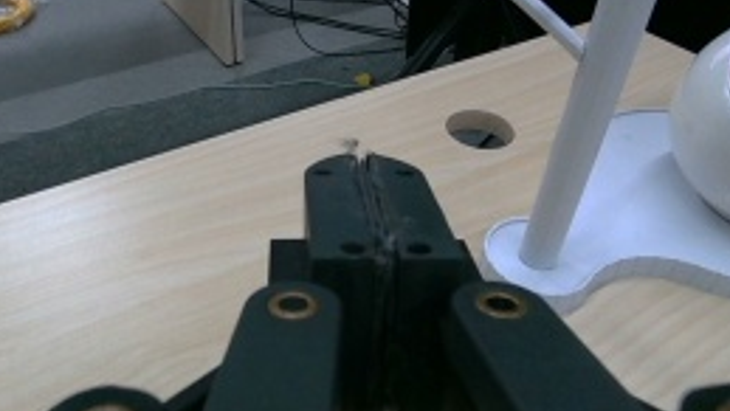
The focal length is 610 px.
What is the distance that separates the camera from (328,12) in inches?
80.57

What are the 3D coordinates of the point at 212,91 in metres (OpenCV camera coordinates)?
(-0.431, -0.323, 1.685)

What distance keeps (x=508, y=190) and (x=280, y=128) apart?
0.166m

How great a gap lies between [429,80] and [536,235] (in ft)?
0.727

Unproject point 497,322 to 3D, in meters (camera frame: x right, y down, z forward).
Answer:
(0.015, 0.013, 0.071)

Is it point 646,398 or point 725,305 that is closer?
point 646,398

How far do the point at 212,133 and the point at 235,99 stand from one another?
0.159 meters

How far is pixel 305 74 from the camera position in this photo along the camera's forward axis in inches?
69.69

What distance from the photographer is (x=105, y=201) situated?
37.3 centimetres

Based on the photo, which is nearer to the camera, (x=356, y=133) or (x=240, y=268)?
(x=240, y=268)

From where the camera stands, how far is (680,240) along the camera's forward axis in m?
0.367

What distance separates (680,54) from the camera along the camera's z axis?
57.4cm

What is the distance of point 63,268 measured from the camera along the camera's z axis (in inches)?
12.99

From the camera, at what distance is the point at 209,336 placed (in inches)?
12.11

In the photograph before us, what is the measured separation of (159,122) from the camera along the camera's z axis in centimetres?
156.5

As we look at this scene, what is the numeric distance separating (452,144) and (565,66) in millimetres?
169
